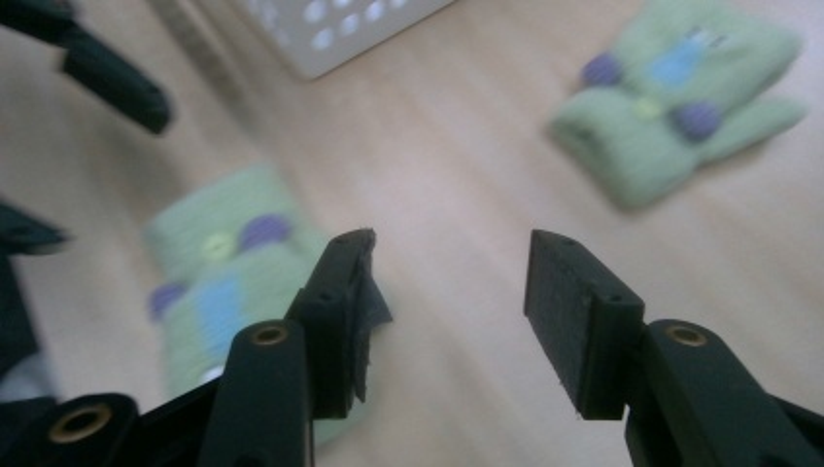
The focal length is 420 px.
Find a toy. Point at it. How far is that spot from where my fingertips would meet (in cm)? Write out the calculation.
Where the fingertips would meet: pixel (444, 258), depth ≈ 11.2 cm
Toy: pixel (667, 111), depth ≈ 18.3 cm
Ahead = object depth - fingertip depth = 18.3 - 11.2 = 7.1 cm
Right of the fingertips ≈ 10.3 cm
Down from the fingertips ≈ -5.9 cm
Straight-line distance = √(ahead² + right² + down²) = √(7.1² + 10.3² + (-5.9)²) = 13.8 cm
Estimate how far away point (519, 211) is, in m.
0.183
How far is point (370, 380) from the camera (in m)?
0.157
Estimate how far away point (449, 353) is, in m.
0.160
